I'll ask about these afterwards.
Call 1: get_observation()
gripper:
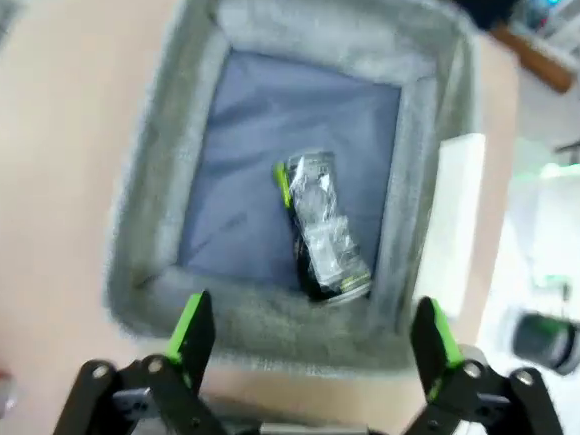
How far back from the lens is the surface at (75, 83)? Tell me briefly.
About 31.2 centimetres.

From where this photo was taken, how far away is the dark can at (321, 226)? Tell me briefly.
Estimated at 25.5 centimetres.

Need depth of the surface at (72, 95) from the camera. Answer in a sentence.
The surface at (72, 95) sits about 31.1 centimetres away.

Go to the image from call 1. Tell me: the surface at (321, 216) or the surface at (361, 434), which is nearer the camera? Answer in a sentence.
That's the surface at (361, 434).

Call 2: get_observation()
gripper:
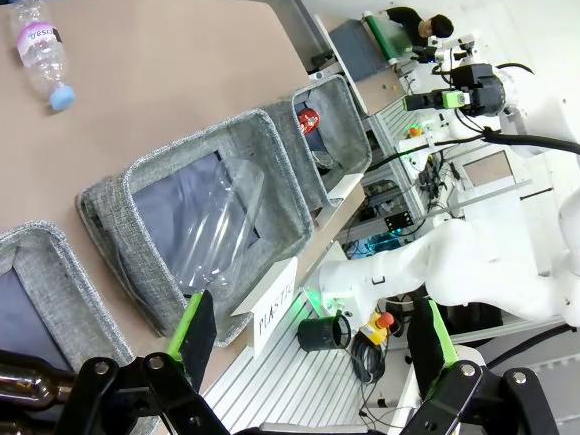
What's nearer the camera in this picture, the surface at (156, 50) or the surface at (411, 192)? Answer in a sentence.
The surface at (156, 50) is closest.

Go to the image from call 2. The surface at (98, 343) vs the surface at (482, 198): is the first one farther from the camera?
no

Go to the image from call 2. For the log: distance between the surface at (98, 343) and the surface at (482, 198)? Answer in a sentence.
It comes to 234.7 centimetres.

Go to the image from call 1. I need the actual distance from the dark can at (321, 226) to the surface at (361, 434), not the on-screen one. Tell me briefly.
Roughly 18.6 centimetres in a straight line.

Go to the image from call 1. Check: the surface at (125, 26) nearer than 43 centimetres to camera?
yes

